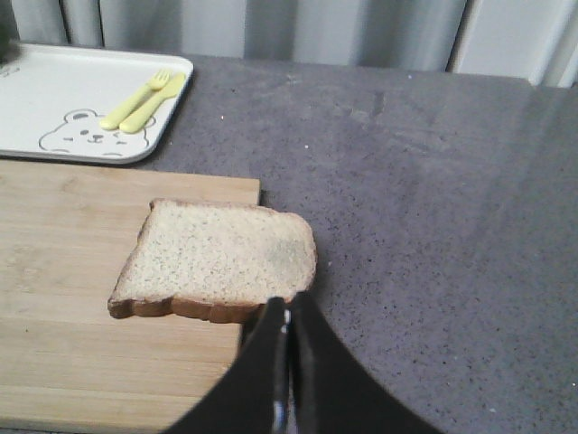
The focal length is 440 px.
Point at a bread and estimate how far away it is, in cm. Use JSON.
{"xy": [205, 261], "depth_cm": 32.6}
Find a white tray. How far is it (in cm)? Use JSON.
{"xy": [57, 89], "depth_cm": 56.3}
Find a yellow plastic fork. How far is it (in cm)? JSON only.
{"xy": [111, 121], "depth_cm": 50.3}
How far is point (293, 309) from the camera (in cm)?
10.3
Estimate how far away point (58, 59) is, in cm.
63.2
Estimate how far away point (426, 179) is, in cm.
47.9
